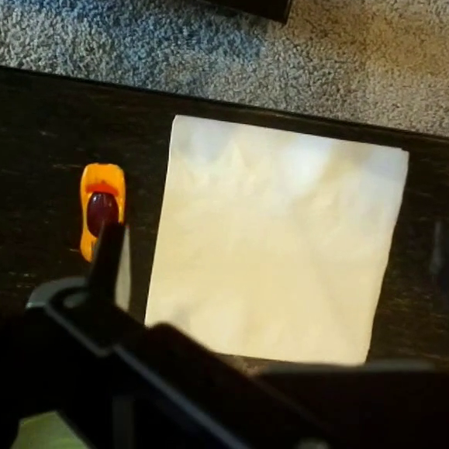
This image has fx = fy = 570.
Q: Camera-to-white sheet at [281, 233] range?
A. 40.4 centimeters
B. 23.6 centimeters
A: A
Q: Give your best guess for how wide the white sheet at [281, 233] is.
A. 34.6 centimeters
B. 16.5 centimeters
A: B
